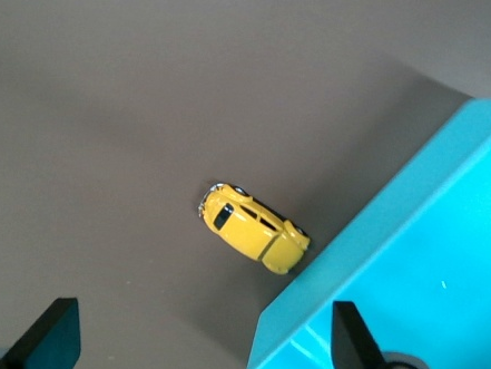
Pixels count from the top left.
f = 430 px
what is distance of the turquoise bin to the camera
[cm] Answer: 41.4 centimeters
Before I do anything, I need to know how wide the yellow beetle car is. [cm] Answer: 4.9 centimeters
What's the physical length of the yellow beetle car? [cm] Answer: 10.9 centimeters
